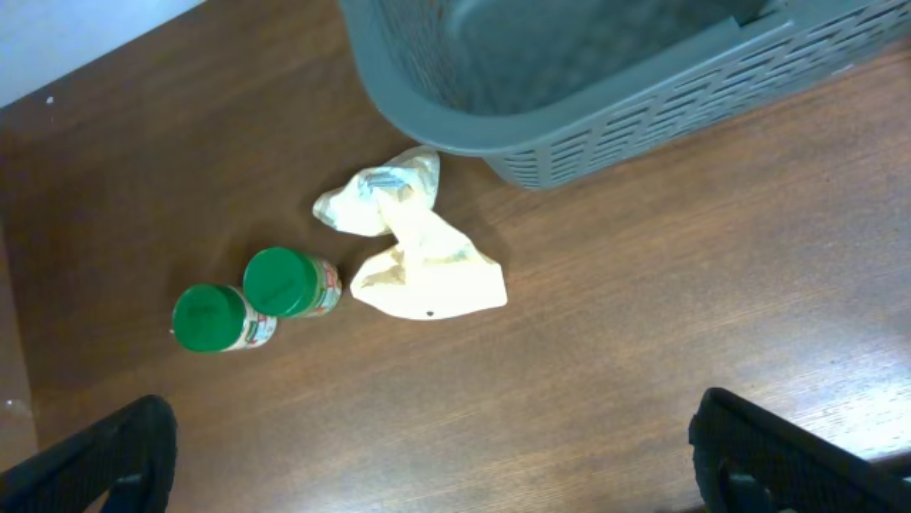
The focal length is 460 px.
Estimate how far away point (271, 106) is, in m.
0.559
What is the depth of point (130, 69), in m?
0.614
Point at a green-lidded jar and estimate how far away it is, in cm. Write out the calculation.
Pixel: (219, 325)
Edge pixels: (224, 287), (224, 349)
Apparent span = 349 − 287 = 62 px
Physical span ≈ 6.1 cm
Distance from the camera = focal length × physical span ÷ apparent span = 460 × 6.1 ÷ 62 = 45.3 cm
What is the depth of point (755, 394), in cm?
41.2
